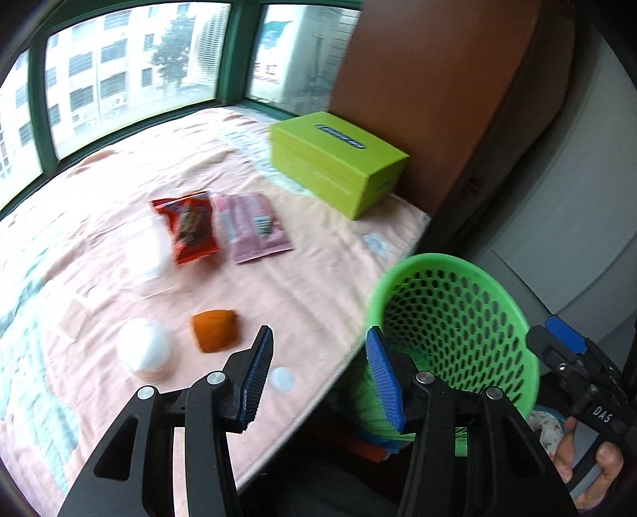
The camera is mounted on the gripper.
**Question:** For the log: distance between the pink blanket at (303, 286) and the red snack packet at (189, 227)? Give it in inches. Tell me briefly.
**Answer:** From the pink blanket at (303, 286) to the red snack packet at (189, 227) it is 5.8 in.

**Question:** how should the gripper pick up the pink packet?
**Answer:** Pinch it lightly near the middle so the wrapper doesn't tear and the contents don't get crushed.

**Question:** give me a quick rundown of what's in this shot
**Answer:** A black gripper is over a pink cloth-covered surface by a window, with snack packets, a green box, a small orange-brown item and a white rounded object on it, plus a green basket beside it.

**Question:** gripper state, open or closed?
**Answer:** open, nothing held

